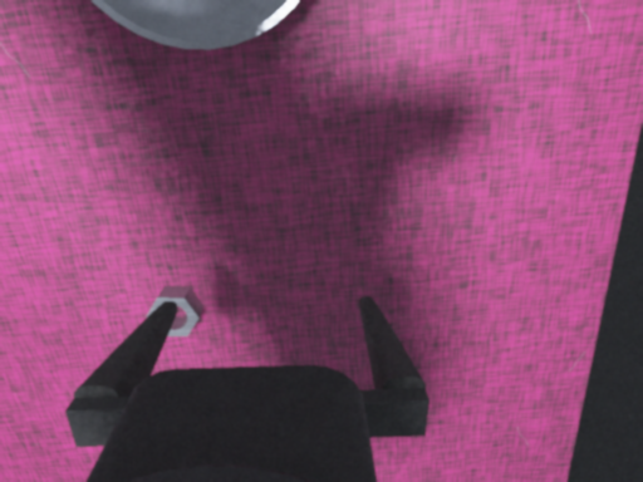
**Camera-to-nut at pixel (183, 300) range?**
24.5 centimetres

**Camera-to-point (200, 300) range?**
26.1 centimetres

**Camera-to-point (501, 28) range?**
20.8 centimetres

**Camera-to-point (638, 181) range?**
105.2 centimetres

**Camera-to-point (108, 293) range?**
25.7 centimetres

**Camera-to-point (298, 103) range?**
21.8 centimetres

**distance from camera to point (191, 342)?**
27.2 centimetres

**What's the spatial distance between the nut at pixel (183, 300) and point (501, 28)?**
21.4 centimetres

